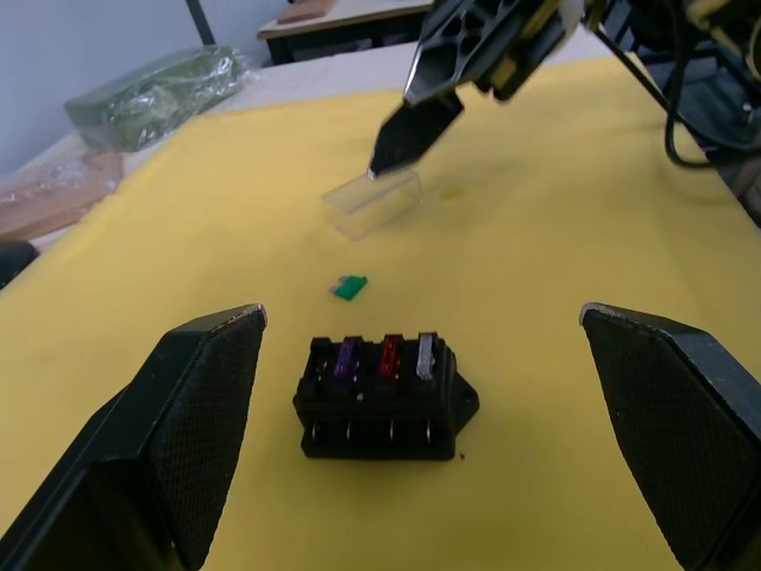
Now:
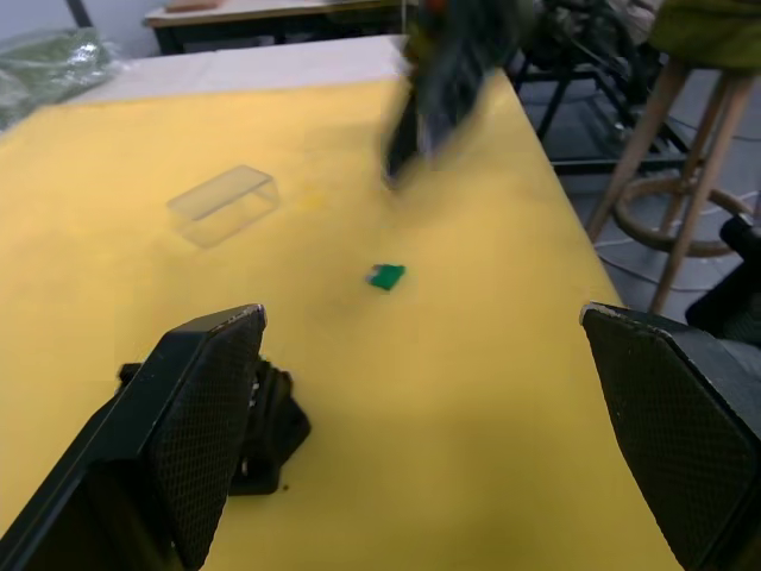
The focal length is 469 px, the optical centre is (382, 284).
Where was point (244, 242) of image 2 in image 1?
[390, 233]
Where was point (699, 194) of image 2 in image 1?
out of view
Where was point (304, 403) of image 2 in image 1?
[469, 381]
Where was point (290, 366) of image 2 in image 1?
[453, 346]
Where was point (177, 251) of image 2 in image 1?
[330, 242]
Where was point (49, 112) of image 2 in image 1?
[197, 121]
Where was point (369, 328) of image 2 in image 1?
[523, 314]
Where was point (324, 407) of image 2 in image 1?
[488, 385]
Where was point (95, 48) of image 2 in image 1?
[230, 61]
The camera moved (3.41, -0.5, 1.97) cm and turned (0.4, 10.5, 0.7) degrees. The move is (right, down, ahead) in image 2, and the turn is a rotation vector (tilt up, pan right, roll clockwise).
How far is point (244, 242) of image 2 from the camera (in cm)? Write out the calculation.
In image 1: (390, 233)
Lens distortion: small
Without the rotation = (390, 233) rotated by (-0.4, -10.5, -0.7) degrees = (303, 236)
Disparity in x = 303 − 244 = 59 px
Pixels from centre = 303 − 382 = -79 px
Depth = (focal length × move right − pixels from centre × move ahead) ÷ disparity = (469 × 3.41 − (-79) × 1.97) ÷ 59 = (1599.29 − (-155.63)) ÷ 59 = 1754.92 ÷ 59 = 29.7 cm
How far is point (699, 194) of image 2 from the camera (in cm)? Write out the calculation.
In image 1: out of view, so can't triangulate
Depth ≈ 100.4 cm
